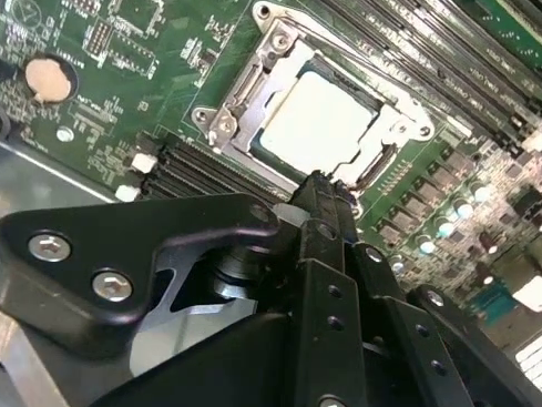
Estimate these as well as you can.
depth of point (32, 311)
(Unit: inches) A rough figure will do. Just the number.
3
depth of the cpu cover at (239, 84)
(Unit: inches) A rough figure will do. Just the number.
8
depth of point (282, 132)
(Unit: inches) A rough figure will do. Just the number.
8
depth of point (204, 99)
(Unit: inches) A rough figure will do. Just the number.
8
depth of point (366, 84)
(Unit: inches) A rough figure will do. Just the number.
8
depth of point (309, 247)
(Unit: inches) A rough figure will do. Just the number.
4
